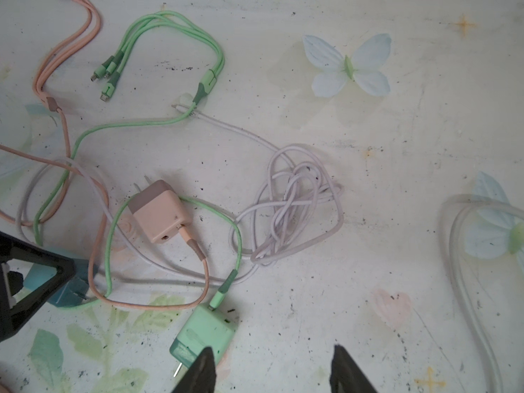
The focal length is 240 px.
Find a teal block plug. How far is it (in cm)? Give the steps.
Position in the image: (210, 330)
Endpoints: (183, 326), (224, 352)
Size in the image = sqrt((224 - 183)^2 + (352 - 326)^2) = 49 px
Physical size: about 4.1 cm
Depth = focal length * physical size / size in the image = 240 * 4.1 / 49 = 20.1 cm
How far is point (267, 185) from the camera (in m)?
0.250
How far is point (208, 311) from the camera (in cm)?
20.9
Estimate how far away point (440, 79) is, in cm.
27.0
